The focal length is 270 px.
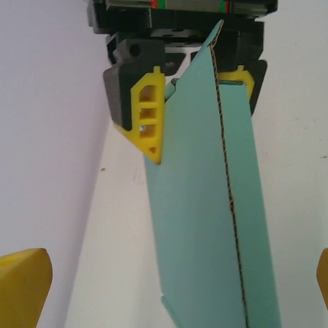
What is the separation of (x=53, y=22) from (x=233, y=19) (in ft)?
1.572

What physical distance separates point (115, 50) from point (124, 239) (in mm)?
348

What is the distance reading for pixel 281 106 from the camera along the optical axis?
0.940ft

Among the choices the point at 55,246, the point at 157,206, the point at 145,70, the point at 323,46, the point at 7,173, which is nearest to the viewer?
the point at 145,70

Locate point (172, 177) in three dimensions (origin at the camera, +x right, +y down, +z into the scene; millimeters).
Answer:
(5, 7, 140)

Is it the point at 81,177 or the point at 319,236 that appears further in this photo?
the point at 81,177

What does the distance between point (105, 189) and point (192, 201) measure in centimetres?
42.6

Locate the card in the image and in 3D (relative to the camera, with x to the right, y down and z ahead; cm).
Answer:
[202, 205], at (1.7, 1.8, 11.4)

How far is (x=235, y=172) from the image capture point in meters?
0.097

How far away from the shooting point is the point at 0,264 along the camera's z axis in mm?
82

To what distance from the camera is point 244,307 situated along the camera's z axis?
9.4 cm

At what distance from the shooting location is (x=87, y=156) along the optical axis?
0.530 metres

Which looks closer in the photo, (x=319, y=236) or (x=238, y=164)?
(x=238, y=164)

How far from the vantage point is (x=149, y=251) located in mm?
377

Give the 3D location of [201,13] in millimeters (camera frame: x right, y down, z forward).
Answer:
(19, -75, 132)

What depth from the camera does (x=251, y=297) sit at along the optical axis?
9.5 centimetres

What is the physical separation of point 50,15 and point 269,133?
462mm

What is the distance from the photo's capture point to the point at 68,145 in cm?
50.7
